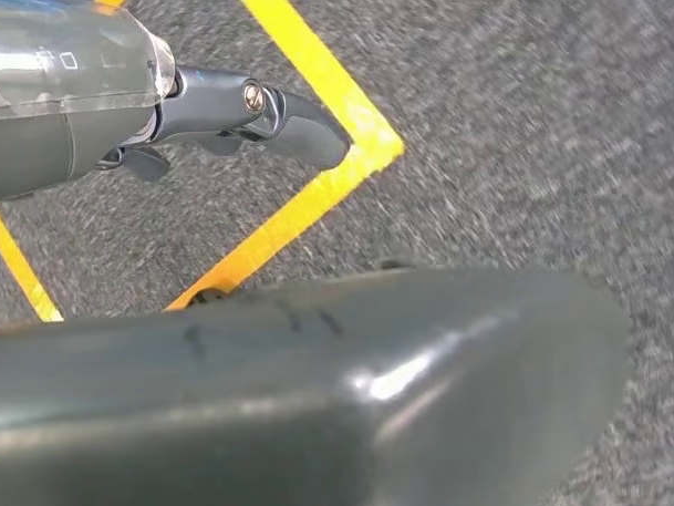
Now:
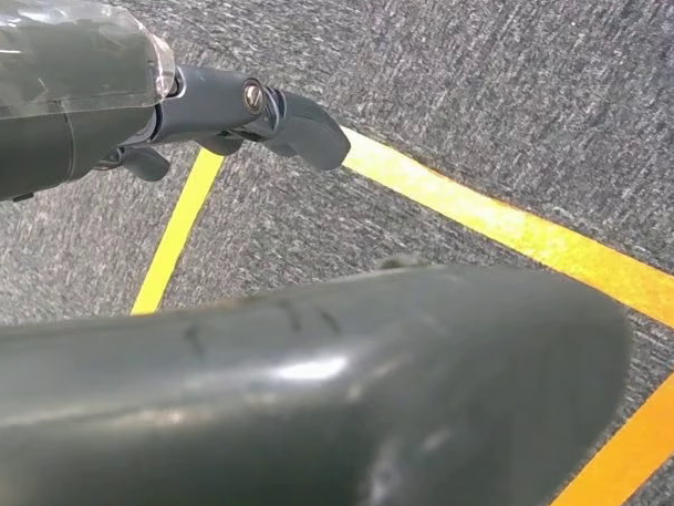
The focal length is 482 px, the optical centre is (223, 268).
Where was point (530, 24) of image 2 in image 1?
out of view
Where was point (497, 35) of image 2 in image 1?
out of view
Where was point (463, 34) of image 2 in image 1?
out of view
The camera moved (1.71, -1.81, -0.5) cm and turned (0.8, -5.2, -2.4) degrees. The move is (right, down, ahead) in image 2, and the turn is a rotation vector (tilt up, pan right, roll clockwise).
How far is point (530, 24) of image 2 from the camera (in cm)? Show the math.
Same point in image 1: out of view, so can't triangulate
Estimated depth: about 21.6 cm
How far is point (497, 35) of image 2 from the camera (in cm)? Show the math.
Same point in image 1: out of view, so can't triangulate
Estimated depth: about 22.2 cm
